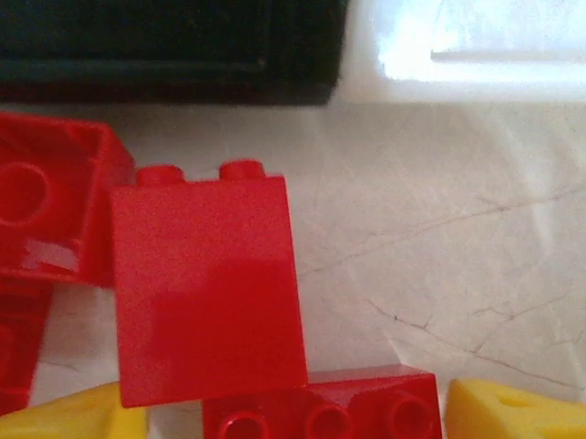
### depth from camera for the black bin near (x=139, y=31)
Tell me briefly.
Depth: 8.0 cm.

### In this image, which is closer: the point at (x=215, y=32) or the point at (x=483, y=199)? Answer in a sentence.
The point at (x=215, y=32) is closer.

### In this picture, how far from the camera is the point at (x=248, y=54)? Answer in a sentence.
That's 8.3 cm.

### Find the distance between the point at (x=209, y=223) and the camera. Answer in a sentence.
It's 7.9 cm away.

